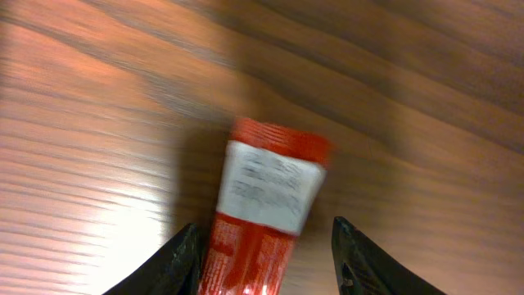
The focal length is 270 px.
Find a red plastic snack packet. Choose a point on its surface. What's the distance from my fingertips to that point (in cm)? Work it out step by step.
Where the fingertips would meet: pixel (259, 243), depth ~ 9.5 cm
Red plastic snack packet: pixel (277, 155), depth ~ 8.8 cm
Forward = object depth - fingertip depth = 8.8 - 9.5 = -0.7 cm
Right of the fingertips ~ 0.6 cm
Down from the fingertips ~ -3.2 cm
Straight-line distance = sqrt(forward**2 + right**2 + down**2) = sqrt((-0.7)**2 + 0.6**2 + (-3.2)**2) = 3.3 cm
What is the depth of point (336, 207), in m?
0.105
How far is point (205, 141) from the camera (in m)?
0.097
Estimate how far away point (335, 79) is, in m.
0.102
